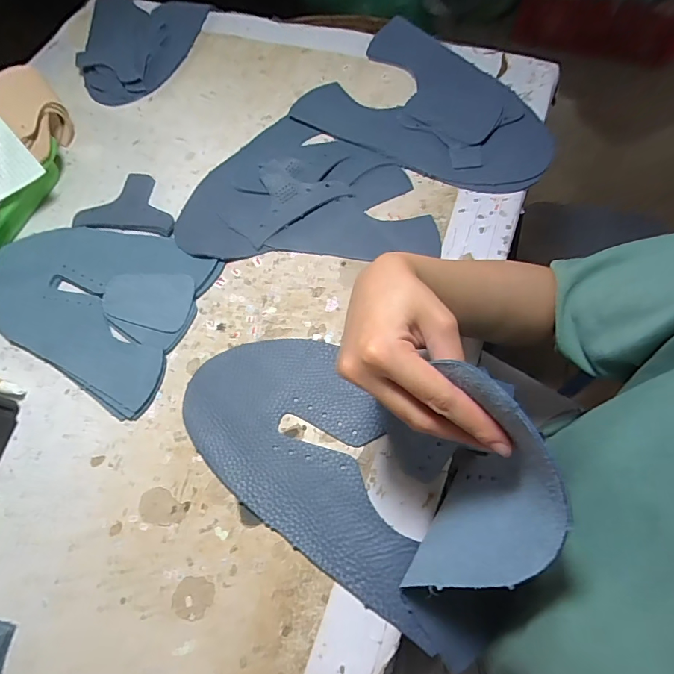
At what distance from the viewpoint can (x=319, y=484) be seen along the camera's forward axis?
0.37m

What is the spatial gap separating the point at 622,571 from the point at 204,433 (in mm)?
322

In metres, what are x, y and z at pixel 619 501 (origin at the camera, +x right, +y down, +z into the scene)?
(0.157, 0.091, 0.245)

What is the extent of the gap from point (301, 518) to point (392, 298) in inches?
8.58

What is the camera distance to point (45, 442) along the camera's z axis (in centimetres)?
41.1

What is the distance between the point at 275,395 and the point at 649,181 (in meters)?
1.70

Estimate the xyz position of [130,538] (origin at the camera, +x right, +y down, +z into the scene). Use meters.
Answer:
(-0.177, 0.173, 0.371)

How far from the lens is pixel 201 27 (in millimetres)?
628

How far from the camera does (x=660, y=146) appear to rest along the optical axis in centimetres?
151.8

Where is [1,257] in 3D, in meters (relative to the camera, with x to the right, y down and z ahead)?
(-0.381, -0.091, 0.482)

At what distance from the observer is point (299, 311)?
17.31 inches

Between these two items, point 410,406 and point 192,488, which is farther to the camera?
point 192,488

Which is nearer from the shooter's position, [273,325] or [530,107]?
[273,325]

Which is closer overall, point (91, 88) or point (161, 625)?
point (161, 625)

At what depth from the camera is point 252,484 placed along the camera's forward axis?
0.38 m

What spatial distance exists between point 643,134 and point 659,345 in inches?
64.36

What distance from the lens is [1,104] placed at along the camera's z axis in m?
0.48

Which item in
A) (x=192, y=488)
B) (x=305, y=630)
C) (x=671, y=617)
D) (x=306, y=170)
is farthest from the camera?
(x=306, y=170)

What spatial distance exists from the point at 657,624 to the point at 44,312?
0.54 m

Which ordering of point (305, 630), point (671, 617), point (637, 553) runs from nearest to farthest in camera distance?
point (671, 617) < point (637, 553) < point (305, 630)

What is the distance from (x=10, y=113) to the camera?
47.9 centimetres

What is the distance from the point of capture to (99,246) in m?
0.48

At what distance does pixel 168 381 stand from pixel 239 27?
51.6 cm
